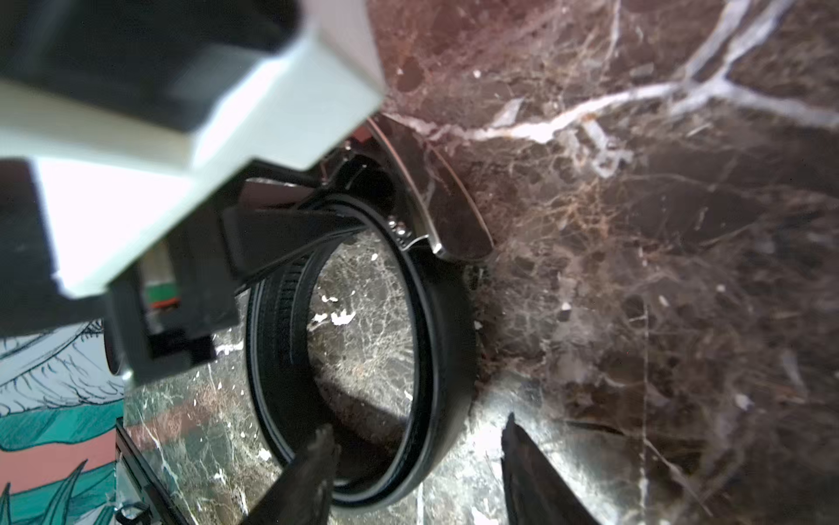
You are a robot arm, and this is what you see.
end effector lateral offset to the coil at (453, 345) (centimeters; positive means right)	+1.4
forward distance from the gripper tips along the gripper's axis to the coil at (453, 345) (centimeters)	2.6
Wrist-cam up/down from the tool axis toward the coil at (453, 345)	up
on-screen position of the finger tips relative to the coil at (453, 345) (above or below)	below
